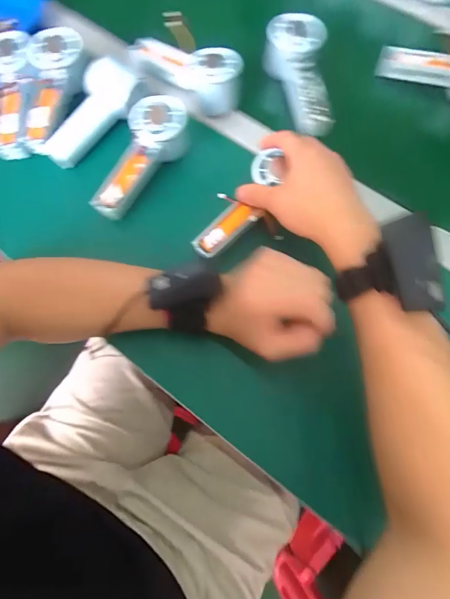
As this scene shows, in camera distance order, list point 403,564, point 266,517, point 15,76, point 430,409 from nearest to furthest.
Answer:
point 403,564
point 430,409
point 15,76
point 266,517

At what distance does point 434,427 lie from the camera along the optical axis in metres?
0.252

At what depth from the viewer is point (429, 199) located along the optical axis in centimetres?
64.2

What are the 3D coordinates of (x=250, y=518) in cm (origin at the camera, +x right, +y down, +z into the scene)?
(3.1, 27.5, 47.6)

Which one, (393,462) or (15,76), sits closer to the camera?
(393,462)

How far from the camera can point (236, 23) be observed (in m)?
0.794

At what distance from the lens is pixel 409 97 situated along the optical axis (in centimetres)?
54.9

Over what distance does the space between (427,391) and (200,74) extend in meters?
0.412

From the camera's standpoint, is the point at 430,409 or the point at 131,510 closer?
the point at 430,409

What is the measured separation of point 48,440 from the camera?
515 mm

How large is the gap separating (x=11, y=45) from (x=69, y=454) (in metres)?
0.543

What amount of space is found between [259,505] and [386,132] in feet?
2.004

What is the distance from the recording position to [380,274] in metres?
0.276

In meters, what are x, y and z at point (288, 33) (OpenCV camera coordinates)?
(0.082, -0.347, 0.430)

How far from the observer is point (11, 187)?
447 mm

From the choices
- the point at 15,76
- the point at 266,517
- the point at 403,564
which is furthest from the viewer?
the point at 266,517

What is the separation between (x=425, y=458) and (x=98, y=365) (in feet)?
1.454

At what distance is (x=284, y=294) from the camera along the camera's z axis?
0.886 feet

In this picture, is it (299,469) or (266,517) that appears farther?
(266,517)

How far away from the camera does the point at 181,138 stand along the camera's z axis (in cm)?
42.0

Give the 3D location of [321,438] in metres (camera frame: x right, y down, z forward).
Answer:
(0.113, 0.163, 0.443)

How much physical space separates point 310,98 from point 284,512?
1.901 feet

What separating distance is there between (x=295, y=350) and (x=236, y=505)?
0.921ft
